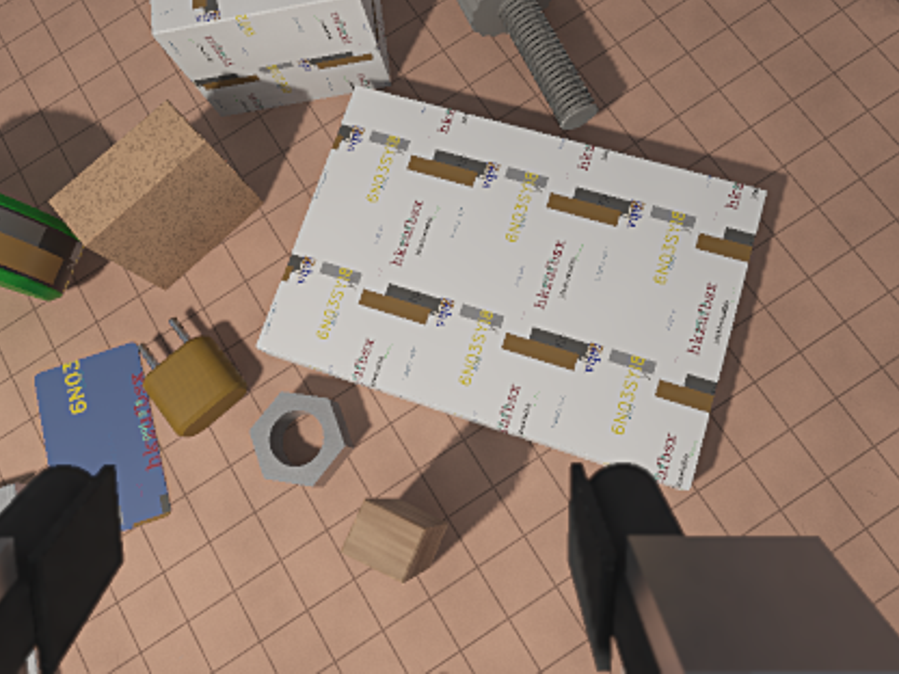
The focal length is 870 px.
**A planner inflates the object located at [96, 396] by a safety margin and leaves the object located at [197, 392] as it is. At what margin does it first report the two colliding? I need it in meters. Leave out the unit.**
0.007

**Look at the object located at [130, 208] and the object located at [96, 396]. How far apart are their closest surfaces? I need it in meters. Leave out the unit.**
0.029

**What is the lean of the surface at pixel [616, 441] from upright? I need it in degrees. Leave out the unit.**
90

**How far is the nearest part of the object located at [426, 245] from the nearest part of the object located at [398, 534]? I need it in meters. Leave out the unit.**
0.043

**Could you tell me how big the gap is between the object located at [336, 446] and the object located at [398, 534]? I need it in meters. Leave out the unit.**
0.030

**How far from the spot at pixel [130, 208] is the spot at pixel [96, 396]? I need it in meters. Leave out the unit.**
0.114

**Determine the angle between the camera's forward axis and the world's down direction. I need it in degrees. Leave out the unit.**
12

